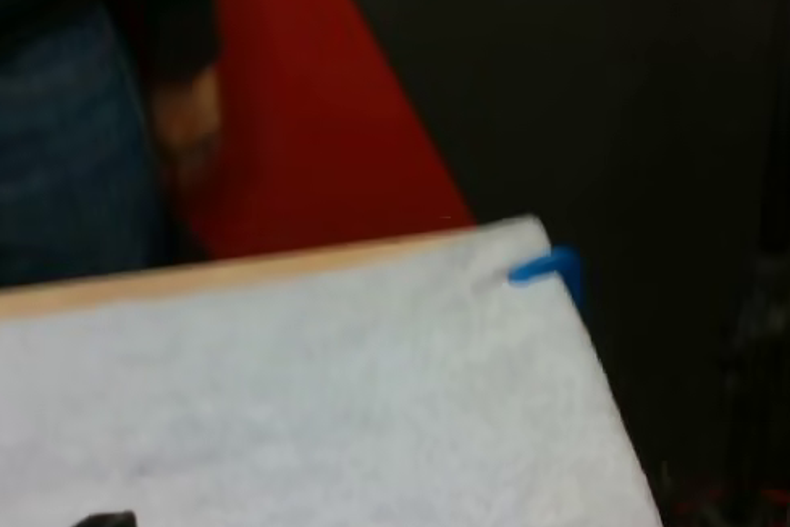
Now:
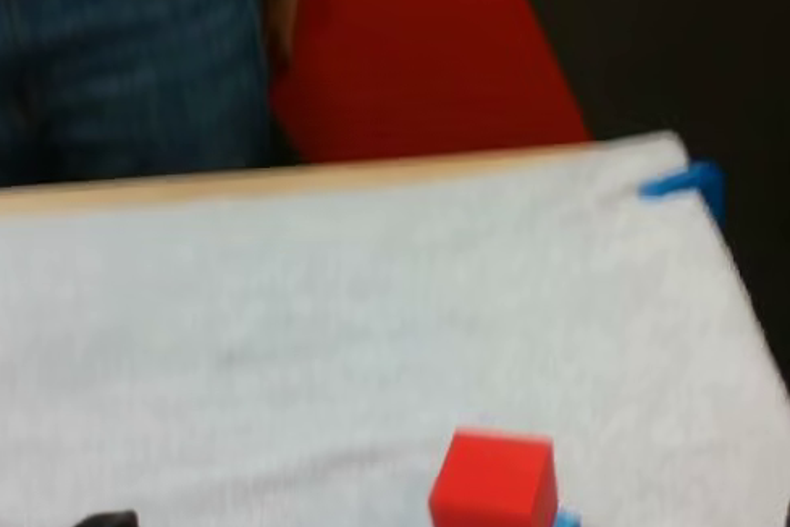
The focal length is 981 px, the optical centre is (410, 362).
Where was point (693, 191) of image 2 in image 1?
[555, 275]
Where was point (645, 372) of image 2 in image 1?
[520, 456]
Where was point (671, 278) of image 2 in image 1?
[539, 362]
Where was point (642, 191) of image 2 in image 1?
[510, 276]
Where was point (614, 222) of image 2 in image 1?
[488, 308]
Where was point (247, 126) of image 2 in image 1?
[140, 221]
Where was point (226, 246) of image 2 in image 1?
[129, 352]
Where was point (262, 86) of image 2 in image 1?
[152, 182]
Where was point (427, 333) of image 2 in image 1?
[324, 430]
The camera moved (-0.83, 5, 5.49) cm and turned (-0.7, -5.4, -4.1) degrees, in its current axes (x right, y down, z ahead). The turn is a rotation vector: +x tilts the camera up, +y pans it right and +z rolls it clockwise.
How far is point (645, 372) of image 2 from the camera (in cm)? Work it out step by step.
In image 1: (520, 456)
Lens distortion: small
Without the rotation = (520, 456) rotated by (0.7, 5.4, 4.1) degrees = (608, 456)
Shift in y = 456 - 372 = 84 px
Pixels from centre = 456 - 362 = 94 px
Depth = (focal length * move down - pixels from centre * move ahead) / shift = (981 * 5 - 94 * 5.49) / 84 = (4905 - 516.06) / 84 = 4388.94 / 84 = 52.2 cm
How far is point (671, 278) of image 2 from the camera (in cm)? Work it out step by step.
In image 1: (539, 362)
Lens distortion: small
Without the rotation = (539, 362) rotated by (0.7, 5.4, 4.1) degrees = (635, 363)
Shift in y = 363 - 278 = 85 px
Pixels from centre = 363 - 362 = 1 px
Depth = (focal length * move down - pixels from centre * move ahead) / shift = (981 * 5 - 1 * 5.49) / 85 = (4905 - 5.49) / 85 = 4899.51 / 85 = 57.6 cm
